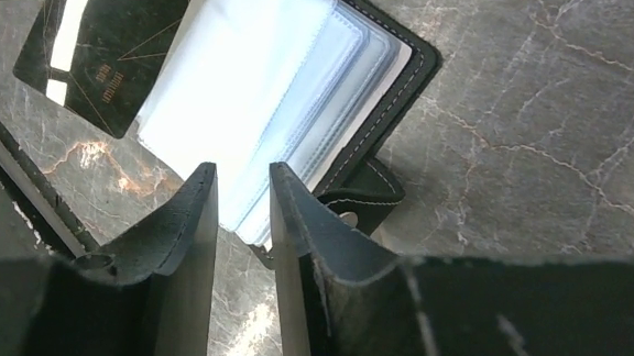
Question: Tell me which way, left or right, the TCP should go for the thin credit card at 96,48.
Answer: Left.

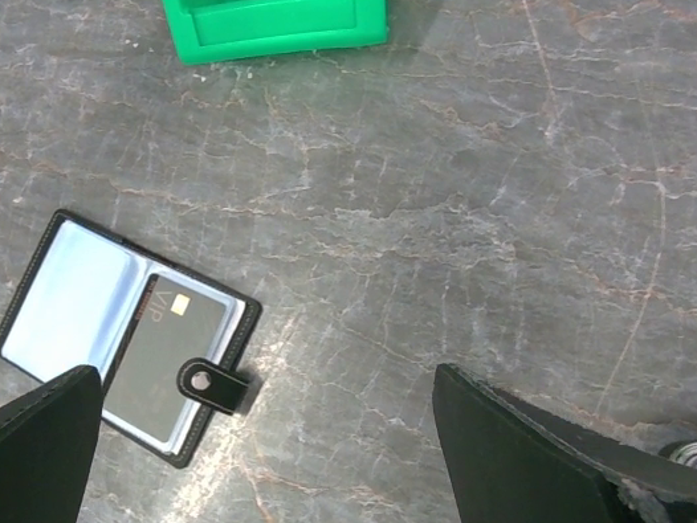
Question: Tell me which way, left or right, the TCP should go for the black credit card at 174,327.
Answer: Left.

